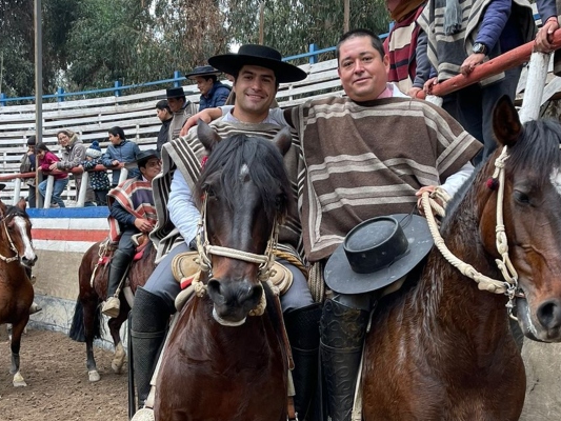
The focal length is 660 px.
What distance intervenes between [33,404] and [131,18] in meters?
20.4

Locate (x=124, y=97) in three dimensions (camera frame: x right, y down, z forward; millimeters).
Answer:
(-5290, -3850, 22646)

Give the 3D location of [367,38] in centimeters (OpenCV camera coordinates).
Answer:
(44, -87, 330)

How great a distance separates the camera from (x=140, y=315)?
3.34m

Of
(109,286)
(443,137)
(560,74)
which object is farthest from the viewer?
(109,286)

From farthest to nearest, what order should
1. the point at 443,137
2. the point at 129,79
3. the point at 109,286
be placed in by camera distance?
the point at 129,79, the point at 109,286, the point at 443,137

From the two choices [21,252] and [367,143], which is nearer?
[367,143]

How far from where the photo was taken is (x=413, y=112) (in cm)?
320

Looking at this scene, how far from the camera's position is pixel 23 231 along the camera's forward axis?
26.5 feet

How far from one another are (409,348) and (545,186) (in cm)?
93

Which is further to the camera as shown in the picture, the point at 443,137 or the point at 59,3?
the point at 59,3

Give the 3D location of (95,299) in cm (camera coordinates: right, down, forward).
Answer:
(-249, 120, 897)

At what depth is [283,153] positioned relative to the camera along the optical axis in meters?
3.10

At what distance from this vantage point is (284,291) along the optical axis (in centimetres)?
314

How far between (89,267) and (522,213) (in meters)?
7.70

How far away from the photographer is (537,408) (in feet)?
11.9

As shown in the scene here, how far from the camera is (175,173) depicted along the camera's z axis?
3.48 metres

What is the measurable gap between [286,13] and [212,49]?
3166mm

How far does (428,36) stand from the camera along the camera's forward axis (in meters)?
5.00

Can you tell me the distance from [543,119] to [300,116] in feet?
4.78

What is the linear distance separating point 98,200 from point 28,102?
1664cm

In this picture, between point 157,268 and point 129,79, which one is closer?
point 157,268

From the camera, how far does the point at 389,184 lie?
317 centimetres
